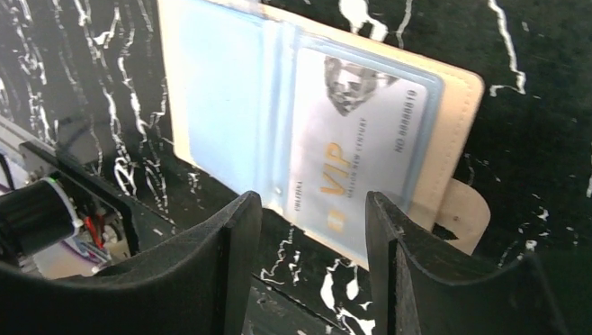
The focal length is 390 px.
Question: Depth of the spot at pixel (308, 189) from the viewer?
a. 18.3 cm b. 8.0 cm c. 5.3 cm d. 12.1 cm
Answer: a

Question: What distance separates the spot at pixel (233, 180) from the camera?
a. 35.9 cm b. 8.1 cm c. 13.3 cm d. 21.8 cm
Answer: d

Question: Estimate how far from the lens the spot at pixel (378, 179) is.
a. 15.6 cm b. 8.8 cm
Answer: a

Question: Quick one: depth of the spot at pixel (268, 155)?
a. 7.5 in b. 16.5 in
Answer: a

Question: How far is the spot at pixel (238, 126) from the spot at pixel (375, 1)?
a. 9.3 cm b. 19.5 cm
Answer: a

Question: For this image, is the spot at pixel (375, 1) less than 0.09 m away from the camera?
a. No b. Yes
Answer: a

